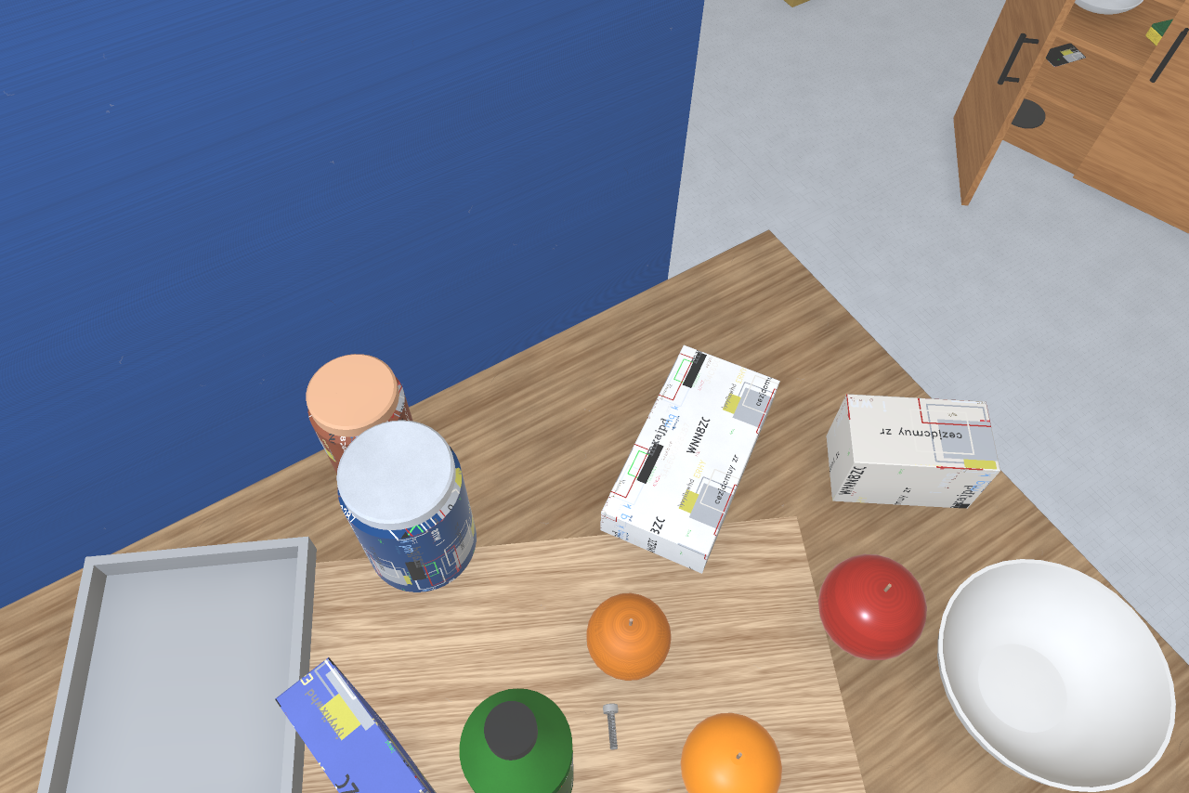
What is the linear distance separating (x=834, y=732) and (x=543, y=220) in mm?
602

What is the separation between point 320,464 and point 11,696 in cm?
28.4

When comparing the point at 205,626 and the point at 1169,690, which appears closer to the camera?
the point at 1169,690

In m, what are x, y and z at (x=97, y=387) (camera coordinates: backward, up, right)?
(-0.820, 0.008, -0.457)

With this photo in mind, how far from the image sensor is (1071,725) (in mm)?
672

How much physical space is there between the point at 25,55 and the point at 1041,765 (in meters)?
0.849

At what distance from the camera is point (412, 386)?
1.095 meters

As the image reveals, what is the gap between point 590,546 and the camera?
748 millimetres

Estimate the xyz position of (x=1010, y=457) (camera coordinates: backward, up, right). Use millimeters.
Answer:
(-1590, -109, 742)

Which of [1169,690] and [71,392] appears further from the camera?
[71,392]

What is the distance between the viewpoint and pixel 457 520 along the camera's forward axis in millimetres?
661

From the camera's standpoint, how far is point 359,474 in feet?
2.065

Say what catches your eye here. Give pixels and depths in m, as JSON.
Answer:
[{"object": "box", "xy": [689, 459], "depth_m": 0.749}]

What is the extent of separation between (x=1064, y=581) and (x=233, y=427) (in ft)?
2.666

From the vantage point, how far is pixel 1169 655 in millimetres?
707

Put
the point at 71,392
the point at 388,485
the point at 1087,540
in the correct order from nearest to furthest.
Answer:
1. the point at 388,485
2. the point at 71,392
3. the point at 1087,540

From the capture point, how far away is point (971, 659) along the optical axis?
2.287ft

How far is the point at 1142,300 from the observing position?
1.783m
